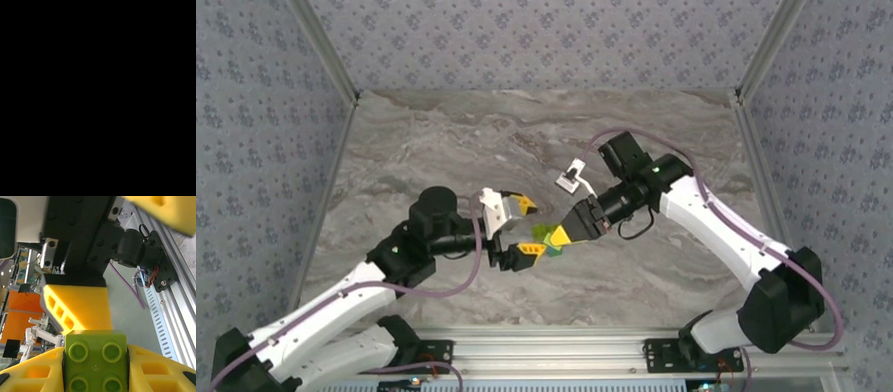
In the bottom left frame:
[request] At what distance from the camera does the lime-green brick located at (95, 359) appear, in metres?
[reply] 0.077 m or so.
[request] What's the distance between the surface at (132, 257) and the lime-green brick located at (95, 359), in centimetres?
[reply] Just about 35.4 cm.
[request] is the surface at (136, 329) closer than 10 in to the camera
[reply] Nope
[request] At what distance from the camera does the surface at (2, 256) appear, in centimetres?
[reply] Depth: 10.6 cm.
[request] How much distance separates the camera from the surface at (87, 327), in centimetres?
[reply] I'd say 10.8 cm.
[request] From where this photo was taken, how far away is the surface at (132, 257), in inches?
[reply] The camera is 15.7 in from the surface at (132, 257).
